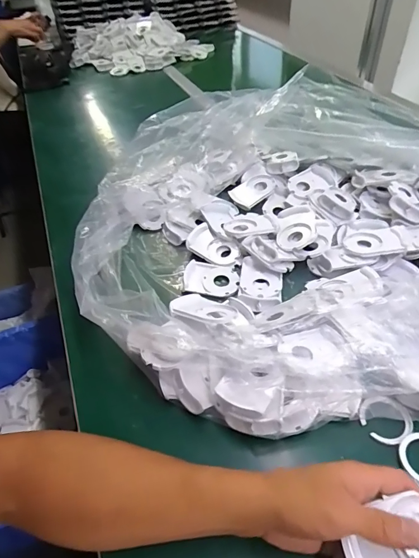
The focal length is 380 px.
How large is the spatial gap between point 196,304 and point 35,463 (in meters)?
0.240

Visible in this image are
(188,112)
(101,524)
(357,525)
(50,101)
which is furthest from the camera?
(50,101)

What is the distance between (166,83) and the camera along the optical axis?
1.344 metres

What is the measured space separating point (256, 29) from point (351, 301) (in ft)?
7.178

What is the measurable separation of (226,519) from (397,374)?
0.202 m

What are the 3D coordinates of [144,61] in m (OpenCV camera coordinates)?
(-0.223, -0.747, 1.302)

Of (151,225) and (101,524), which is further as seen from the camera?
(151,225)

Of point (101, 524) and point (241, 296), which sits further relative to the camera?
point (241, 296)

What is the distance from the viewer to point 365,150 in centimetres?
65.1

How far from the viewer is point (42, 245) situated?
2.121 m

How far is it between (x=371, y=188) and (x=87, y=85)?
41.99 inches

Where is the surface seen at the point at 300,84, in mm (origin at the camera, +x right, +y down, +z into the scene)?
(180, -383, 749)

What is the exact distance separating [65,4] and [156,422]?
6.749ft

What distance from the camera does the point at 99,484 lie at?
0.316m

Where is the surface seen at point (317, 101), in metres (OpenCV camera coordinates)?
(0.212, -0.351, 0.750)

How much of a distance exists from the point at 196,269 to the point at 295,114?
426 millimetres

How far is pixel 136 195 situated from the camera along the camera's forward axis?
637mm

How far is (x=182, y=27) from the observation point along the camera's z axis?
1.708 m

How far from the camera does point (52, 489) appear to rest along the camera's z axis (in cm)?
31.2

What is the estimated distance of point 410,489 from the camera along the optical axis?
0.303m

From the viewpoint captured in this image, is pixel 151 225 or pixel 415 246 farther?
pixel 151 225

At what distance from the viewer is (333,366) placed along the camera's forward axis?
38.2 cm

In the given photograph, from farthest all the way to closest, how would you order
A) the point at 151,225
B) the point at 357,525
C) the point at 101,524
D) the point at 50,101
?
the point at 50,101 > the point at 151,225 > the point at 101,524 > the point at 357,525
